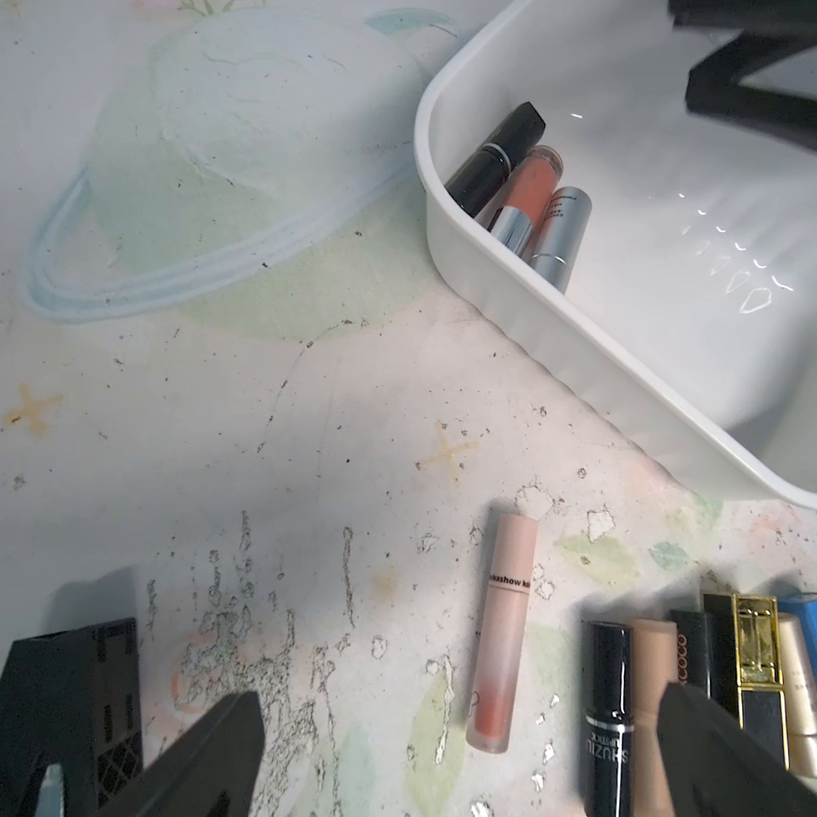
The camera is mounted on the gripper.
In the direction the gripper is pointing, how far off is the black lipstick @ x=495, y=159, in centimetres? 20.9 cm.
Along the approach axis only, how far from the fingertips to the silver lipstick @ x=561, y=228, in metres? 0.191 m.
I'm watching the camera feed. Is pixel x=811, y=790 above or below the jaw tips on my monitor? Below.
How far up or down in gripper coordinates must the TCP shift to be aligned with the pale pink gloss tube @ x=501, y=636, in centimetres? Down by 7.7 cm.
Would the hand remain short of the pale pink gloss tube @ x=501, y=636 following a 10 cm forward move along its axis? No.
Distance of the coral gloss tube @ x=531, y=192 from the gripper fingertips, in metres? 0.220 m.
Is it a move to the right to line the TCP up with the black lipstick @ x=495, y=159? Yes.
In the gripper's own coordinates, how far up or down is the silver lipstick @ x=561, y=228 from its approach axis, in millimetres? Up by 71 mm.
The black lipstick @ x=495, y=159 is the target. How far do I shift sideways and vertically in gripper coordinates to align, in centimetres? Right by 1.9 cm, up by 10.1 cm.
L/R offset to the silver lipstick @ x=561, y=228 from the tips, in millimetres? Right by 53 mm.
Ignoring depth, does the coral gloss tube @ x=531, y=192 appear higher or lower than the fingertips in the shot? Higher.
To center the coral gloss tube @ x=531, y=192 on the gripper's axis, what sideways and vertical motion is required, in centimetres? Right by 3.7 cm, up by 8.7 cm.
